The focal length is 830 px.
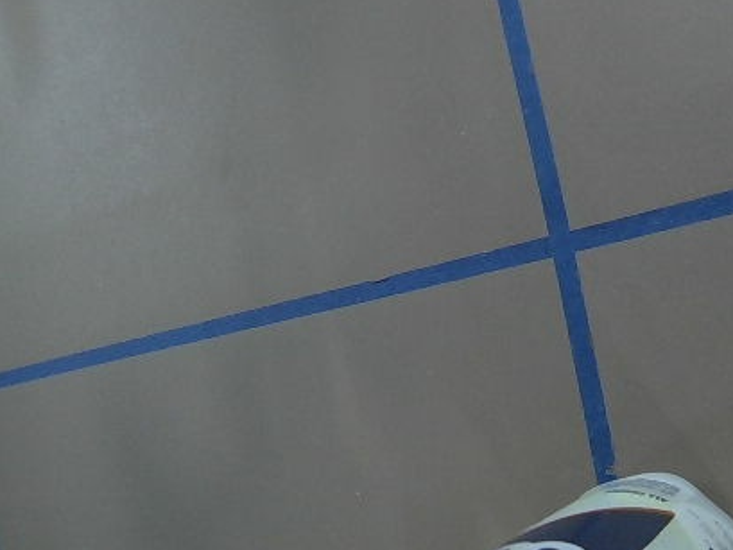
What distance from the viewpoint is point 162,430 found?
47.8 centimetres

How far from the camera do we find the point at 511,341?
0.384 m

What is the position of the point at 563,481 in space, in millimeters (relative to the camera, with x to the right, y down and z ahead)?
(89, 93, 368)

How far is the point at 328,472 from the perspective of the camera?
1.394 feet

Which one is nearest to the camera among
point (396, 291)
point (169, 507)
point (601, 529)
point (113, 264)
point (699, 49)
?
point (601, 529)

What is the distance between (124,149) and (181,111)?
4.7cm

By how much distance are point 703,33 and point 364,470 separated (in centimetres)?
25.8

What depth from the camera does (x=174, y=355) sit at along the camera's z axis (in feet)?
1.566

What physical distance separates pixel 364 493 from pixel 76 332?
0.711ft

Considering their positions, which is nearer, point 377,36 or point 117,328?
point 377,36

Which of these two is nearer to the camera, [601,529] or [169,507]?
[601,529]

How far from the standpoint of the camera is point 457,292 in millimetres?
399

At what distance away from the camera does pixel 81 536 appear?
0.502 meters

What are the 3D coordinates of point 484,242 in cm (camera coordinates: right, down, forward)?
(5.7, -1.5, 39.4)

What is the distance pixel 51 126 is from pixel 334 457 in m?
0.286

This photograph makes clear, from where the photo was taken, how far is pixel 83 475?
504mm

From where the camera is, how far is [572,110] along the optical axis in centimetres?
37.9

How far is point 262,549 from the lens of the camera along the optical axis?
1.447 feet

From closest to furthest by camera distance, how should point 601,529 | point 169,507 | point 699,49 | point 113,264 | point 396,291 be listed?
point 601,529, point 699,49, point 396,291, point 169,507, point 113,264

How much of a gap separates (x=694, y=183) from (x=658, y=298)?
0.169 ft

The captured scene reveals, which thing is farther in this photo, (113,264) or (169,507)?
(113,264)

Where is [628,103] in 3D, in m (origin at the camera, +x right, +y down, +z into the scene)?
(0.117, -0.077, 0.368)

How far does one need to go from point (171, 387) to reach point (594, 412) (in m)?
0.242
